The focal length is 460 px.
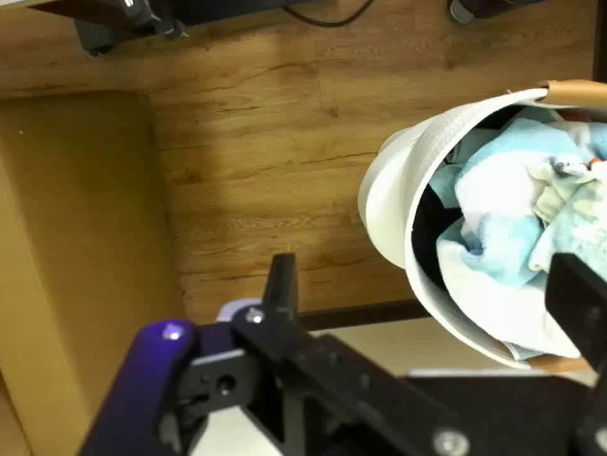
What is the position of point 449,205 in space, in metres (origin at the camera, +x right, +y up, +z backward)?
(0.226, 0.035, -0.702)

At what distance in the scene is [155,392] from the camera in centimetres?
9.1

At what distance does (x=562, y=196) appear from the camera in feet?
1.695

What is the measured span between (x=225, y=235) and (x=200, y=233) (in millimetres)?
74

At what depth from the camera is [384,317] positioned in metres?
1.488

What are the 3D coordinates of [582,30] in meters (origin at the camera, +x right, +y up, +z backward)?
(0.795, 0.564, -1.273)

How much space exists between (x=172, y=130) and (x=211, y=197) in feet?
0.720

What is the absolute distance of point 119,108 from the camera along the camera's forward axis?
1112 millimetres

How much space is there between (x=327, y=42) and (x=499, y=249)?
0.943 meters

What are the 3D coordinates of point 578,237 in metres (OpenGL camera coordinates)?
(0.311, -0.011, -0.504)

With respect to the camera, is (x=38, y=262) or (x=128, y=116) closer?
(x=38, y=262)

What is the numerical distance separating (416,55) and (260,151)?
52.3 centimetres

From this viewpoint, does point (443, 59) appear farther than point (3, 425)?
Yes

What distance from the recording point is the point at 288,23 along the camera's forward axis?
4.191 ft

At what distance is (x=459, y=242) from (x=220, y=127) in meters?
0.925

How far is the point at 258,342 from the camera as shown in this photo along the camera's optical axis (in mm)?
106

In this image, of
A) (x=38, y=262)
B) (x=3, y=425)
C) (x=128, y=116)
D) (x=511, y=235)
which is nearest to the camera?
(x=511, y=235)

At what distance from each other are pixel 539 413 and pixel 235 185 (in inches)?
53.40

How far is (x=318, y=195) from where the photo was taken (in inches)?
55.71

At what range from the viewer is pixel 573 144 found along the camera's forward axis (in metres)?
0.589

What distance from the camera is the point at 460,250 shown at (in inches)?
22.28

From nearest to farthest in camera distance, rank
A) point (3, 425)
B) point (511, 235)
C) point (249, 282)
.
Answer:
1. point (511, 235)
2. point (3, 425)
3. point (249, 282)

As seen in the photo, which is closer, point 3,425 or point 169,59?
point 3,425
